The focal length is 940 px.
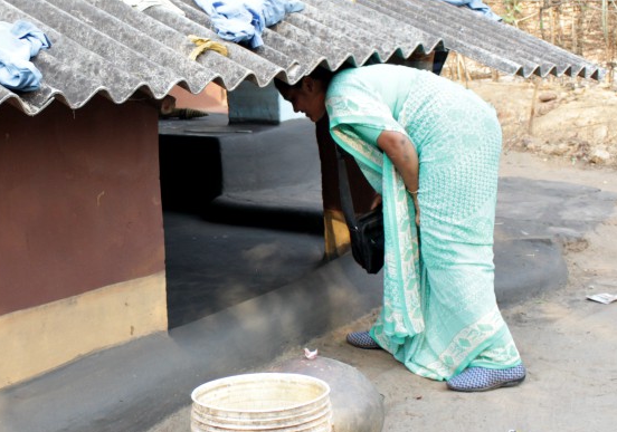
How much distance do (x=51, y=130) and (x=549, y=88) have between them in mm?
11185

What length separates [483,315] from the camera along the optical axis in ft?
16.1

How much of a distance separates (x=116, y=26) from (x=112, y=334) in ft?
5.03

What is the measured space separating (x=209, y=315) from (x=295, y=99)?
139 centimetres

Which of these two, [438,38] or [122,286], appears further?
[438,38]

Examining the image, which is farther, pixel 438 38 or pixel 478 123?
pixel 438 38

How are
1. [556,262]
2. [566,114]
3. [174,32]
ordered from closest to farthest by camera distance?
[174,32], [556,262], [566,114]

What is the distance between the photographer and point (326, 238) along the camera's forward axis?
22.1ft

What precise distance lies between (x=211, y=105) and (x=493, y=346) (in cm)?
741

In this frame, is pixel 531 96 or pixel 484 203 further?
pixel 531 96

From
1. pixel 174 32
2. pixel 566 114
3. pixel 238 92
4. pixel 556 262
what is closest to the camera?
pixel 174 32

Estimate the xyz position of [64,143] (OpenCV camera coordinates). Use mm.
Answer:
(-1139, -338, 4321)

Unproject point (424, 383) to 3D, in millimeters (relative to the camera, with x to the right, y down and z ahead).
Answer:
(620, 899, 5135)

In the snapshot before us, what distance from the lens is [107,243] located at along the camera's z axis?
4.58 metres

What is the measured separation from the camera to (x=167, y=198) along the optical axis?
30.0ft

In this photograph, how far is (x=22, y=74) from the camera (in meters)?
3.26

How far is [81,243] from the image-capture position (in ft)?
14.6

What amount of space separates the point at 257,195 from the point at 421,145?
4226mm

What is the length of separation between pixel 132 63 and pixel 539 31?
11.5 m

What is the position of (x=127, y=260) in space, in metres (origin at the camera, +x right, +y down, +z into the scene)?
(-0.91, 0.22, 4.69)

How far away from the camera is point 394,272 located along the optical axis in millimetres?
5086

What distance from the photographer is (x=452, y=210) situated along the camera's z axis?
4.87 metres

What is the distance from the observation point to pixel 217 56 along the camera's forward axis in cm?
416
